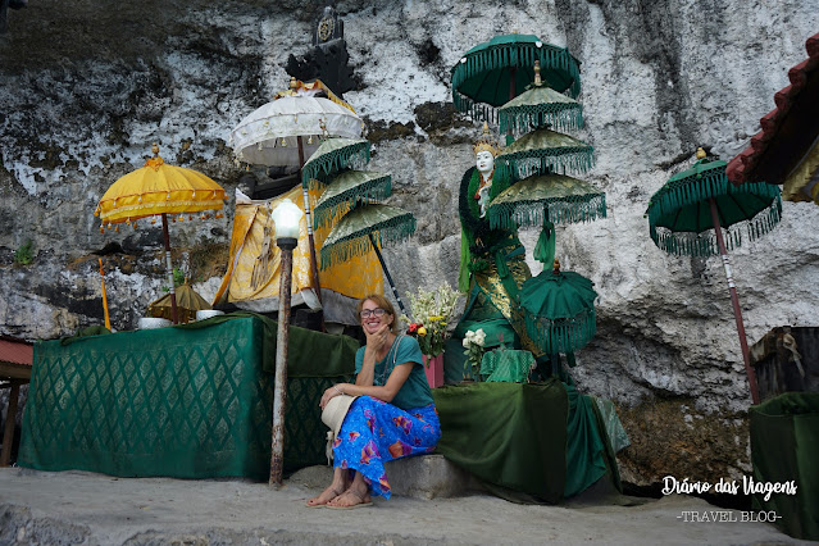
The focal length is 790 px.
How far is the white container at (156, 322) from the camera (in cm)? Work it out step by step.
Edge pixels: (137, 323), (172, 323)
Real span ~ 28.1 cm
Span in pixels = 172 - 137 = 35 px
Depth = focal length * real span / span in pixels = 790 * 28.1 / 35 = 634.3 cm
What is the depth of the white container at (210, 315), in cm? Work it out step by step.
Edge pixels: (196, 315), (224, 312)
Real span ~ 21.4 cm
Span in pixels = sqrt((224 - 196)**2 + (315 - 312)**2) = 28 px
Depth = focal length * real span / span in pixels = 790 * 21.4 / 28 = 603.8 cm
